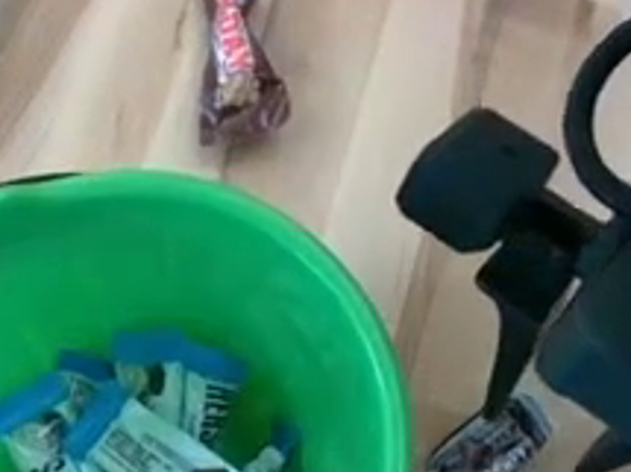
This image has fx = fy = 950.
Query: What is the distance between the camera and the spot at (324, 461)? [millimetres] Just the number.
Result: 330
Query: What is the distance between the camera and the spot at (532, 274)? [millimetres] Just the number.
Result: 337
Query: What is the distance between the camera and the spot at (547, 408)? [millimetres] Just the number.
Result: 422
